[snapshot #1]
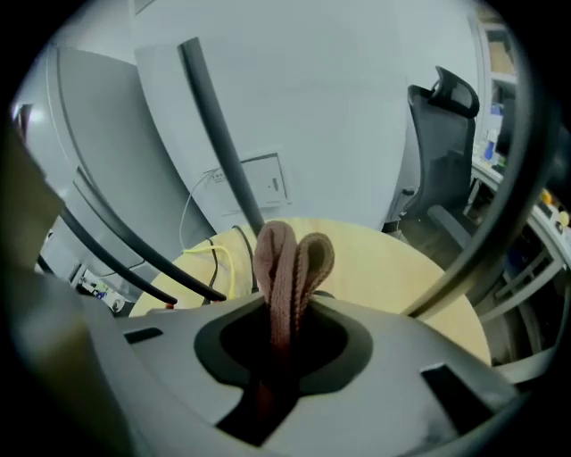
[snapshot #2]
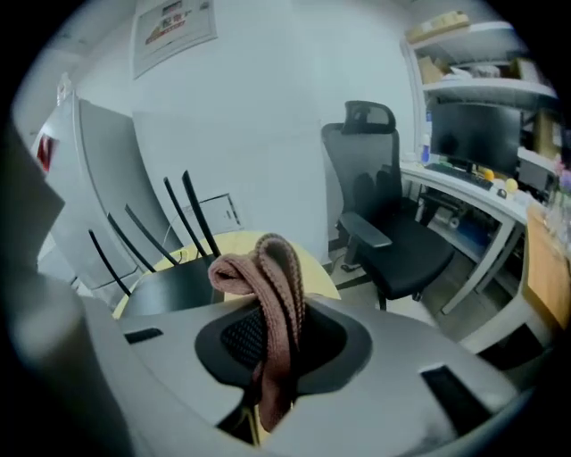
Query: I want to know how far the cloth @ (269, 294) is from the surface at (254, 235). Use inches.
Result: 12.8
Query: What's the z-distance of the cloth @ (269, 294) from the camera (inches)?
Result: 3.2
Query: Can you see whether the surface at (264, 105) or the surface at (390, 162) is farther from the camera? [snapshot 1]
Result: surface at (390, 162)
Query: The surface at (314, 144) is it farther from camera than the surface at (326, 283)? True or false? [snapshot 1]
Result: true
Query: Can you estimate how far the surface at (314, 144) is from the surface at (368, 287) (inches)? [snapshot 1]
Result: 16.8
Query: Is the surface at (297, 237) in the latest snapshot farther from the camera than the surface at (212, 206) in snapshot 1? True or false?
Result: true
